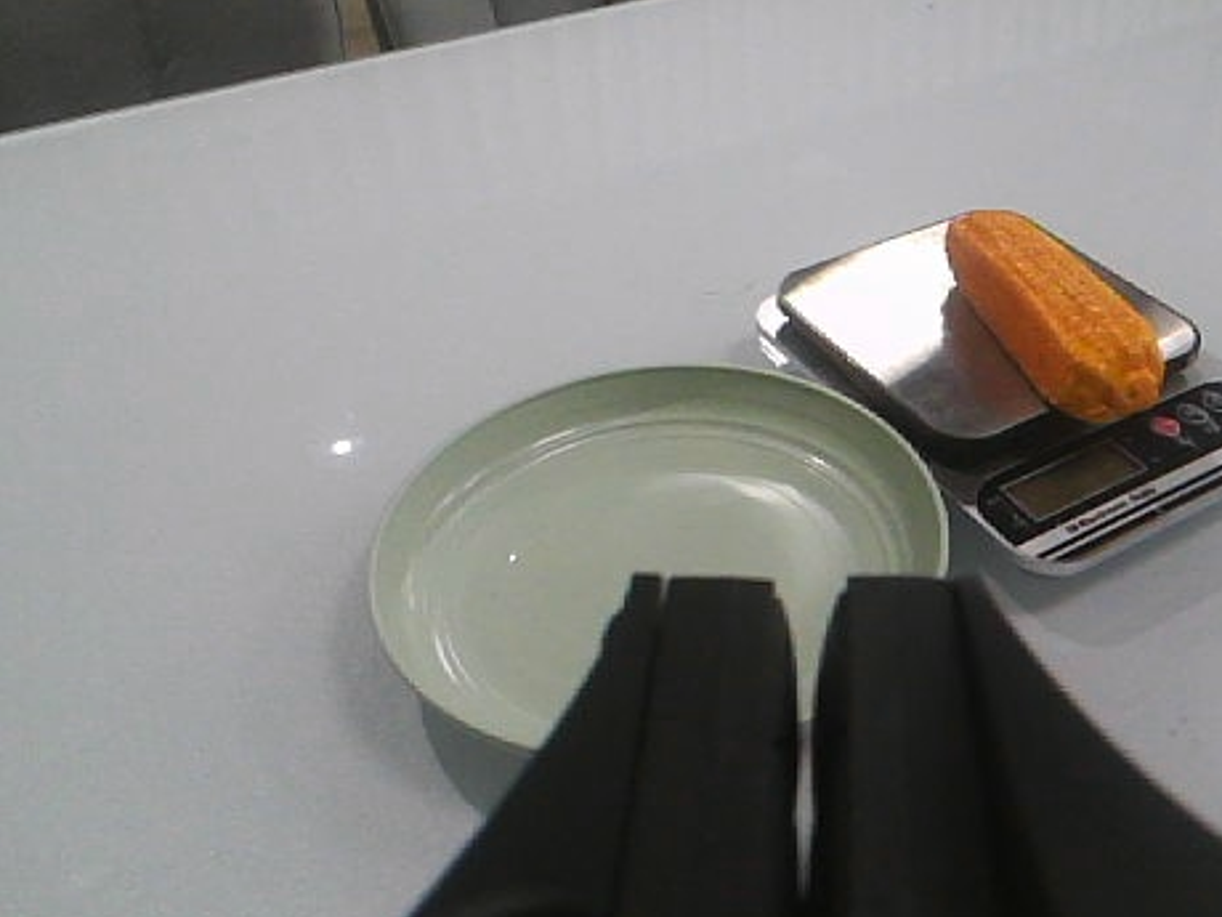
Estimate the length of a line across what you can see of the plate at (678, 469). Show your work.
Actual size ≈ 19.6 cm
Edges: (371, 583), (943, 515)
Apparent size = √((943 - 371)² + (583 - 515)²) = 576 px
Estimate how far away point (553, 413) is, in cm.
51.9
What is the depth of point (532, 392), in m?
0.571
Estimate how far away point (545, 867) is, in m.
0.074
